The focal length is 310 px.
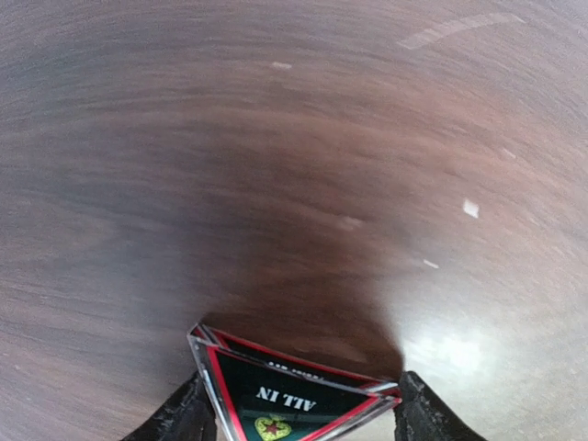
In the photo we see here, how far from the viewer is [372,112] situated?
83mm

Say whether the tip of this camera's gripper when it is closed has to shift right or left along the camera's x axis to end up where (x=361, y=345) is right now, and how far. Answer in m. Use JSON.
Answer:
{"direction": "right", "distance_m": 0.018}

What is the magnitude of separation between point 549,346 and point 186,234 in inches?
5.83

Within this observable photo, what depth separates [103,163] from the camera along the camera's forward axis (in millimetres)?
84

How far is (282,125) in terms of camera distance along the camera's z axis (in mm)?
83

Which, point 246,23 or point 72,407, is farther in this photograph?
point 72,407

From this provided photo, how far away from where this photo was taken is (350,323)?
0.092 m

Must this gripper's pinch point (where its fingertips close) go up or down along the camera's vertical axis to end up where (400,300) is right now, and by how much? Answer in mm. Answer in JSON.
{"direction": "up", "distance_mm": 31}

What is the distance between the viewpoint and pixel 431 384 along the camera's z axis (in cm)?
9.7

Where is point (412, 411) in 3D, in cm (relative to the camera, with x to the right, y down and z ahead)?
(3.2, 5.3, 7.5)

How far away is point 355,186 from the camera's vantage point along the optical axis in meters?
0.086

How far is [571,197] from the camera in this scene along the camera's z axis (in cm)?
8.7

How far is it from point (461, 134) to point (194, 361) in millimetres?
114

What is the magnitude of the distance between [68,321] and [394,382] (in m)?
0.123

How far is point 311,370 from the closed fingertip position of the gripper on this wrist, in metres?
0.011

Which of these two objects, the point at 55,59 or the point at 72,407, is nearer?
the point at 55,59

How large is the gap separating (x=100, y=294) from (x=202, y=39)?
3.55 inches

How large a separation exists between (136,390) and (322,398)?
0.234ft

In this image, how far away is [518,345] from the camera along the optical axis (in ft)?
0.312

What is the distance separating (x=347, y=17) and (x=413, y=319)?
0.097 meters

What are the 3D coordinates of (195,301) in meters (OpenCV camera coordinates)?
(-0.033, 0.022, 0.091)

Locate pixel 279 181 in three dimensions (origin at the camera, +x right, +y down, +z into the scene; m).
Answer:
(-0.006, -0.013, 0.086)

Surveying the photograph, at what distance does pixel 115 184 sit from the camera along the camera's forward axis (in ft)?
0.279

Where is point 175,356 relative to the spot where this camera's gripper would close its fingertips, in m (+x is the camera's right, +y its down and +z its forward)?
(-0.044, -0.010, 0.001)
